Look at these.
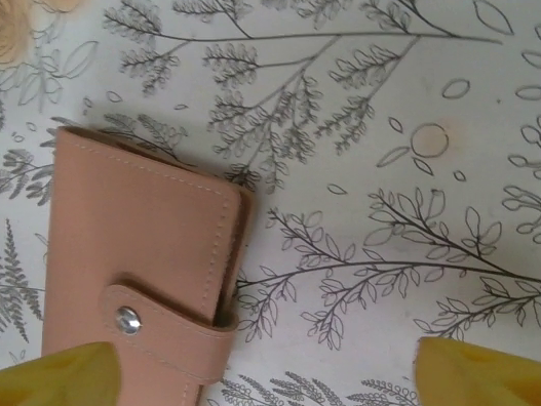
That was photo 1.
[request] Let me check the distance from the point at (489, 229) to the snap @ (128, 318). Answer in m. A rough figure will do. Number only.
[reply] 0.11
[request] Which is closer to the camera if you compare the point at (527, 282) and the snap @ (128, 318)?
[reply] point at (527, 282)
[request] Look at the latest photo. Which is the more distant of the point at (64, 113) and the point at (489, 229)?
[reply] point at (64, 113)
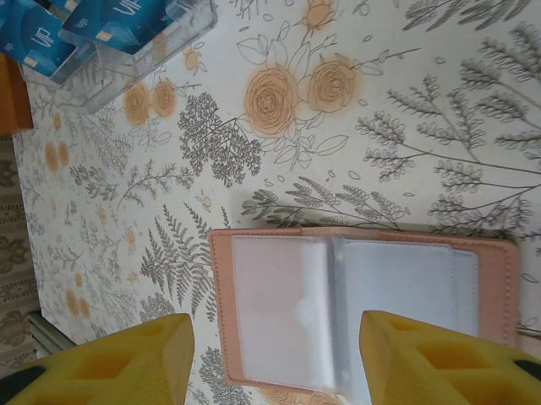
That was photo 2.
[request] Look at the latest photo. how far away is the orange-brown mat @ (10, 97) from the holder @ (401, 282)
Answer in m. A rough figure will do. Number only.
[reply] 0.52
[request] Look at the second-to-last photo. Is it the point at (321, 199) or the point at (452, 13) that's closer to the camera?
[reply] point at (452, 13)
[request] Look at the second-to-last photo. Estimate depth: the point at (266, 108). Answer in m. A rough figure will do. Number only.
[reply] 0.12
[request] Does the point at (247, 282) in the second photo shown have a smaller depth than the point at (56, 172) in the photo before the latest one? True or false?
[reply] false
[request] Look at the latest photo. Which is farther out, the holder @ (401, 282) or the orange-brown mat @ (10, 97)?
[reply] orange-brown mat
